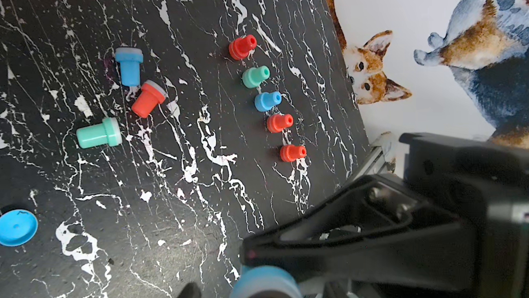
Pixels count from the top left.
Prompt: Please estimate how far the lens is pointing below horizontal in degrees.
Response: about 47 deg

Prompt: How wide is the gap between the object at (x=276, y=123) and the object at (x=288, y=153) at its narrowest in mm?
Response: about 27 mm

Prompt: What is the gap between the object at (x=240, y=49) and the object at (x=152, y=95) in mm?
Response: about 129 mm

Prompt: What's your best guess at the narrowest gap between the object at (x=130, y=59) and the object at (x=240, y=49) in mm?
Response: about 133 mm

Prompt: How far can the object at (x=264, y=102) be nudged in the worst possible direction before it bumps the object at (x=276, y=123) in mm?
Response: about 14 mm

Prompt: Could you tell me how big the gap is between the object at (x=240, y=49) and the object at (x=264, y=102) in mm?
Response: about 52 mm

